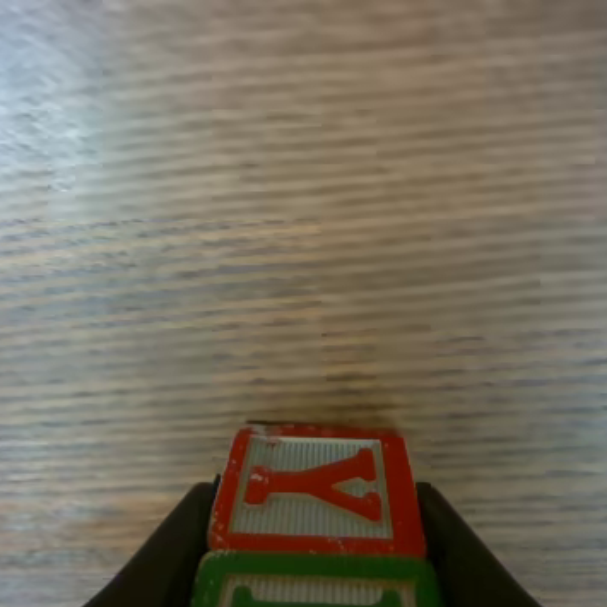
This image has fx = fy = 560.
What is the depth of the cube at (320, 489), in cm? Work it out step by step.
Physical span ≈ 2.9 cm
Edge pixels: (218, 487), (413, 492)
Span in pixels = √((413 - 218)² + (492 - 487)²) = 195 px
Depth = focal length · physical span / span in pixels = 560 · 2.9 / 195 = 8.3 cm
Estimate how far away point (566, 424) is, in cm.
9.9
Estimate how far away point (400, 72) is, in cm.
7.9
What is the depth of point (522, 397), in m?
0.097
